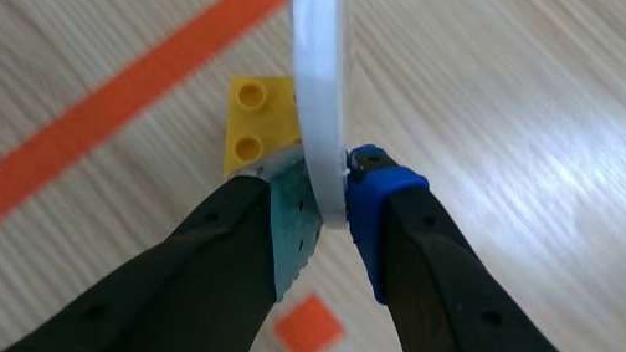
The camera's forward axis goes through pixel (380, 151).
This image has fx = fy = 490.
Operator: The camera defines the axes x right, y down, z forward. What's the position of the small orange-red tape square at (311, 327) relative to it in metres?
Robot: (-0.026, 0.066, 0.182)
